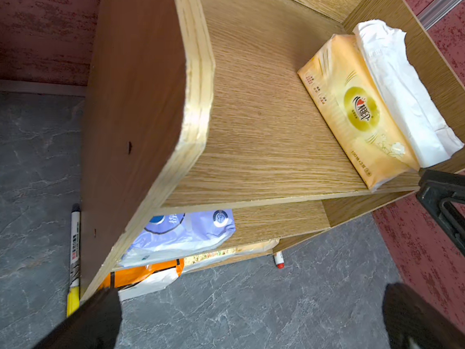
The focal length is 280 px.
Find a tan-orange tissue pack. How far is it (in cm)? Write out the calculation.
Pixel: (336, 77)
Opposite edges: (322, 46), (390, 179)
Span in pixels = √((390 − 322)² + (179 − 46)²) = 149 px
Physical span ≈ 12.7 cm
Depth = focal length × physical span / span in pixels = 280 × 12.7 / 149 = 23.9 cm
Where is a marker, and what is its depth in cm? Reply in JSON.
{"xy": [75, 247], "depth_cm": 37.5}
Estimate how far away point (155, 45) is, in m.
0.12
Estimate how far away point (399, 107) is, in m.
0.23
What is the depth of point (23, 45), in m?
0.42
